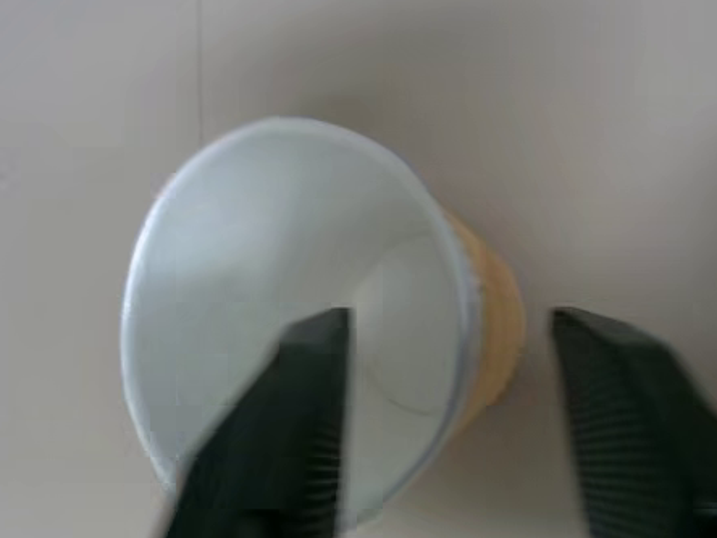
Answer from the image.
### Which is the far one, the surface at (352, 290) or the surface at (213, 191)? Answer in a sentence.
The farther one is the surface at (352, 290).

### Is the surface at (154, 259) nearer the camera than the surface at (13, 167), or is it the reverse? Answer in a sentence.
That would be the surface at (154, 259).

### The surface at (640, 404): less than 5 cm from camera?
Nope.

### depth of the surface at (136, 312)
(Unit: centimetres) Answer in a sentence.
Its depth is about 13.6 cm.

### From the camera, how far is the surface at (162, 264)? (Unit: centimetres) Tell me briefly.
Approximately 13.5 cm.

